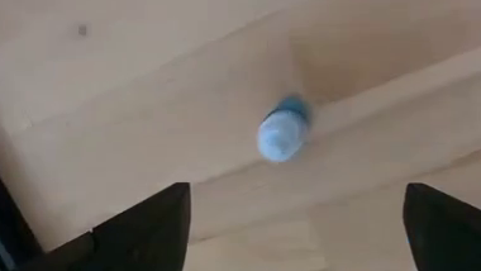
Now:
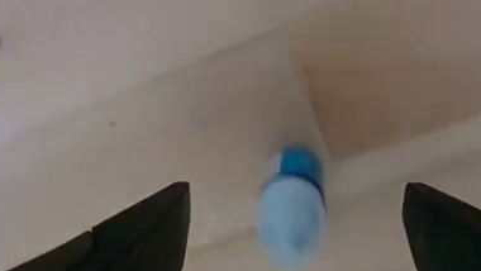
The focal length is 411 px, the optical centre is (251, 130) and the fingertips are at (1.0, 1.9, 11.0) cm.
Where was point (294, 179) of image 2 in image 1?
[284, 111]
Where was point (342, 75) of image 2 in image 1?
[321, 44]
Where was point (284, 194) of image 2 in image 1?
[276, 120]
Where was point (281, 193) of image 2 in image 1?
[274, 120]
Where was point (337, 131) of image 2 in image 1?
[319, 83]
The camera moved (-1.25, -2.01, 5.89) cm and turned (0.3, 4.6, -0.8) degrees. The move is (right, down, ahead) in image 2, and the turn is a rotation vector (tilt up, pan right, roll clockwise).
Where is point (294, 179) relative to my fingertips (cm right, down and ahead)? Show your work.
Match in image 1: (284, 111)
Lens distortion: small
Without the rotation = (284, 111) rotated by (-0.3, -4.6, 0.8) degrees = (251, 113)
Disparity in y = 113 − 179 = -66 px
Pixels from centre = 113 − 130 = -17 px
Depth = (focal length × move down − pixels from centre × move ahead) / disparity = (411 × (-2.01) − (-17) × 5.89) / (-66) = (-826.11 − (-100.13)) / (-66) = -725.98 / (-66) = 11.0 cm
Right of the camera = (x − centre x) × depth / focal length = (294 − 251) × 11.0 / 411 = 1.2 cm
Down from the camera = (y − centre y) × depth / focal length = (179 − 130) × 11.0 / 411 = 1.3 cm
Offset = (right, down, depth) − fingertips = (1.2, 1.3, 11.0) − (1.0, 1.9, 11.0) = (0.2, -0.6, 0.0) cm
Would closing now pinch that exact spot? yes
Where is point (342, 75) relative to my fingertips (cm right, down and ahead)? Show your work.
Match in image 1: (321, 44)
Lens distortion: small
Without the rotation = (321, 44) rotated by (-0.3, -4.6, 0.8) degrees = (289, 48)
Disparity in x = 289 − 342 = -53 px
Pixels from centre = 289 − 251 = 38 px
Depth = (focal length × move right − pixels from centre × move ahead) / disparity = (411 × (-1.25) − 38 × 5.89) / (-53) = (-513.75 − 223.82) / (-53) = -737.57 / (-53) = 13.9 cm
Right of the camera = (x − centre x) × depth / focal length = (342 − 251) × 13.9 / 411 = 3.1 cm
Down from the camera = (y − centre y) × depth / focal length = (75 − 130) × 13.9 / 411 = -1.9 cm
Offset = (right, down, depth) − fingertips = (3.1, -1.9, 13.9) − (1.0, 1.9, 11.0) = (2.1, -3.8, 2.9) cm
Would closing now pinch that exact spot? no
